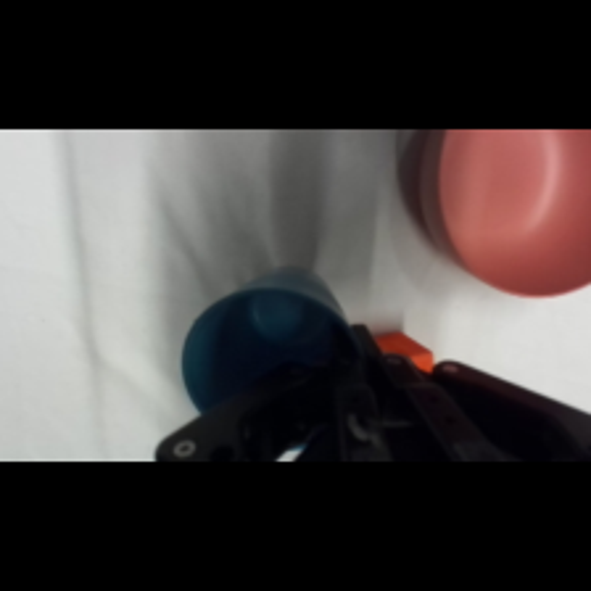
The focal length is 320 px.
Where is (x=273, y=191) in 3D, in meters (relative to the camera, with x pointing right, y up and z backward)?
(-0.018, 0.082, -0.240)

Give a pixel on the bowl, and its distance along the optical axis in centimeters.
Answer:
(507, 204), 26.7 centimeters

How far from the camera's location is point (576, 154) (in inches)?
10.00

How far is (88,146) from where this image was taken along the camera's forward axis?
21.7cm

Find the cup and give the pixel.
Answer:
[265,341]

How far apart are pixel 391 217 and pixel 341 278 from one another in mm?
63

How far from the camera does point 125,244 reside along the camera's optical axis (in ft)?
0.769

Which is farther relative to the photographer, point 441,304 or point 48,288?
point 441,304

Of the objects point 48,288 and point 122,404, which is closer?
point 48,288

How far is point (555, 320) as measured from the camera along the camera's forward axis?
0.991 ft

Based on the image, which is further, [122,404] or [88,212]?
[122,404]

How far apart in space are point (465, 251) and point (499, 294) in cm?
6.2

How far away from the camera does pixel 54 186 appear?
22.0cm

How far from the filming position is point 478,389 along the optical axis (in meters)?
0.106

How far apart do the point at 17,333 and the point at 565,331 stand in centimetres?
47.2

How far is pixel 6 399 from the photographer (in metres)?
0.248

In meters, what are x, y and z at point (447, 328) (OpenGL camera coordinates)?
(0.135, -0.026, -0.287)

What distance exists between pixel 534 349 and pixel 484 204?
15.2 cm

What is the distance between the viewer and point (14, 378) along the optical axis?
24.5cm
